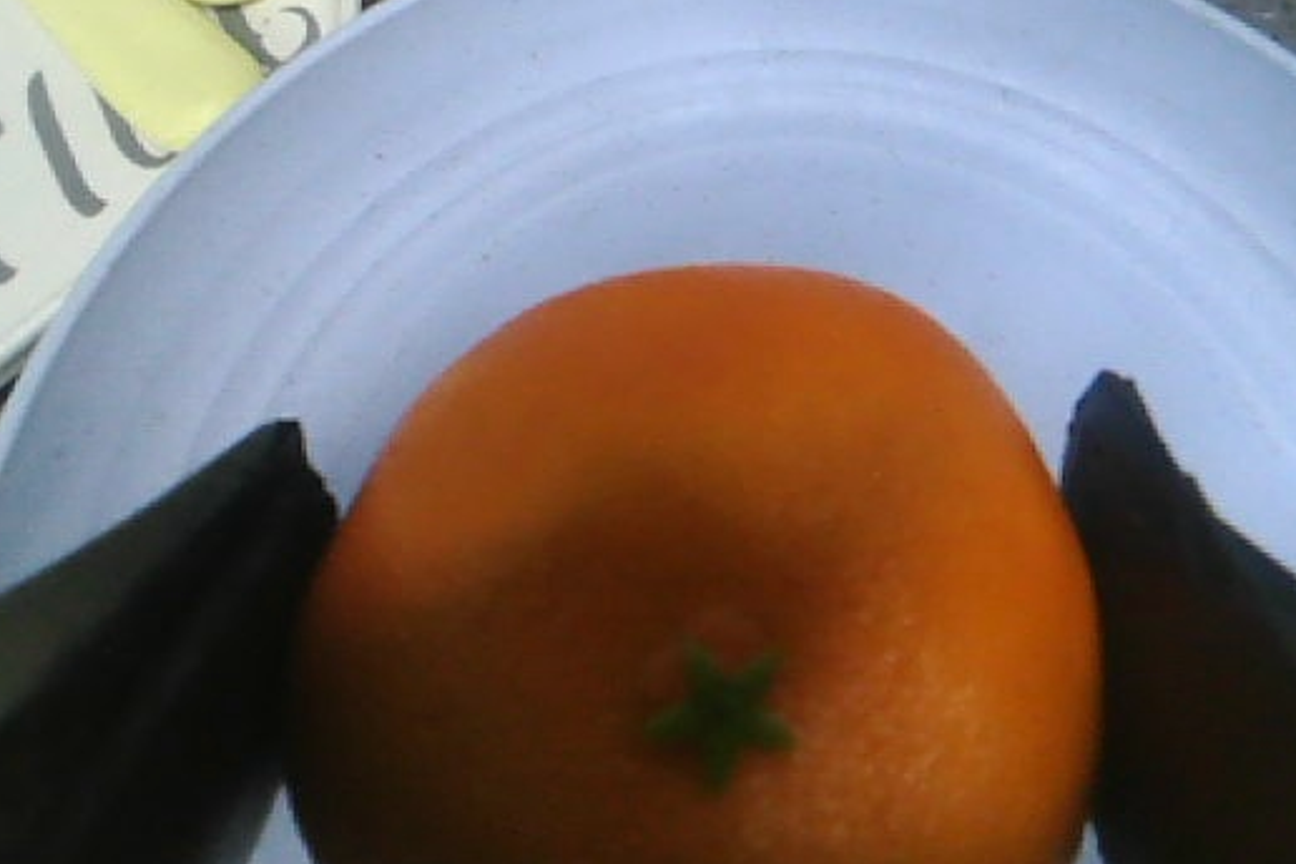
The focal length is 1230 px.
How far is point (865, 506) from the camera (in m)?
0.09
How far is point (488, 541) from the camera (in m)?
0.09
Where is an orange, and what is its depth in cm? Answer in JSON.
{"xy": [699, 614], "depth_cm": 8.6}
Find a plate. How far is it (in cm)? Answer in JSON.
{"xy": [970, 116], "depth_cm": 20.9}
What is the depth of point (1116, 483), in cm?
10.2
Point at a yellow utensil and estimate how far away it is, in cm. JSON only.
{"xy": [146, 46], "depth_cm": 21.2}
